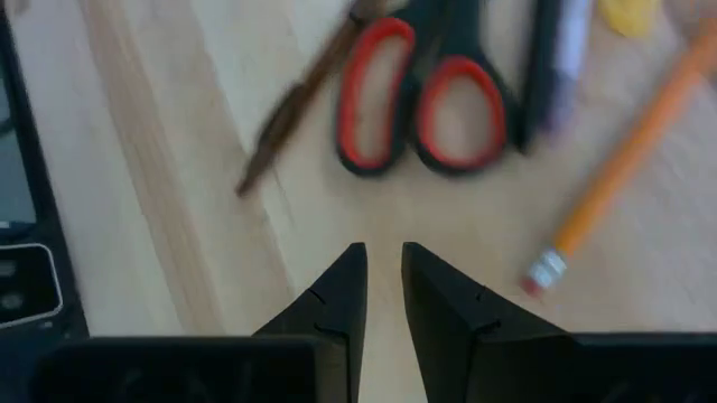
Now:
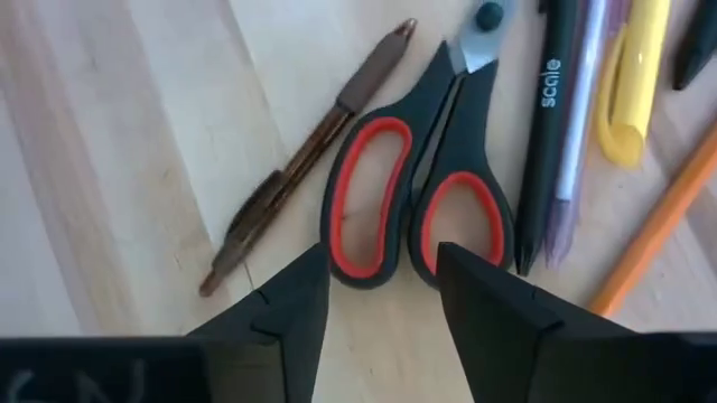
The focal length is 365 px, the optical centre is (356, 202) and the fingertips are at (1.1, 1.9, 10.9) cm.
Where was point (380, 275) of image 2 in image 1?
[389, 164]
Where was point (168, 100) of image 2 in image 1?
[210, 40]
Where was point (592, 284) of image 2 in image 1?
[597, 160]
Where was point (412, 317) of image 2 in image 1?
[419, 197]
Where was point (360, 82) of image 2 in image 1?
out of view
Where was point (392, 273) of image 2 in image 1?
[399, 160]
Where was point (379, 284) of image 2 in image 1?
[388, 170]
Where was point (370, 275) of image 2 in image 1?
[380, 166]
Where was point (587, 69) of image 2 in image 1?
out of view
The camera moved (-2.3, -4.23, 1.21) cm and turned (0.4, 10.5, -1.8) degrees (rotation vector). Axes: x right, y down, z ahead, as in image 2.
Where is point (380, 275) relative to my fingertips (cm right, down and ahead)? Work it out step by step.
Match in image 1: (389, 164)
Lens distortion: small
Without the rotation = (389, 164) rotated by (-0.4, -10.5, 1.8) degrees = (323, 167)
Shift in y = 167 - 275 = -108 px
Pixels from centre = 167 - 202 = -35 px
Depth = (focal length * move down - pixels from centre * move ahead) / shift = (365 * (-4.23) - (-35) * 1.21) / (-108) = (-1543.95 - (-42.35)) / (-108) = -1501.6 / (-108) = 13.9 cm
Right of the camera = (x - centre x) * depth / focal length = (380 - 356) * 13.9 / 365 = 0.9 cm
Down from the camera = (y - centre y) * depth / focal length = (275 - 202) * 13.9 / 365 = 2.8 cm
From the fingertips = (right, down, depth) - fingertips = (0.9, 2.8, 13.9) - (1.1, 1.9, 10.9) = (-0.2, 0.9, 3.0) cm
Would closing now pinch that exact spot? no
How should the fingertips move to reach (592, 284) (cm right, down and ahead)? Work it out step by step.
Match in image 1: (597, 160)
Lens distortion: small
Without the rotation = (597, 160) rotated by (-0.4, -10.5, 1.8) degrees = (511, 172)
Shift in y = 172 - 284 = -112 px
Pixels from centre = 172 - 202 = -30 px
Depth = (focal length * move down - pixels from centre * move ahead) / shift = (365 * (-4.23) - (-30) * 1.21) / (-112) = (-1543.95 - (-36.3)) / (-112) = -1507.65 / (-112) = 13.5 cm
Right of the camera: about 8.9 cm
Down from the camera: about 3.1 cm
From the fingertips = (right, down, depth) - fingertips = (8.9, 3.1, 13.5) - (1.1, 1.9, 10.9) = (7.8, 1.2, 2.6) cm
Would closing now pinch that exact spot? no
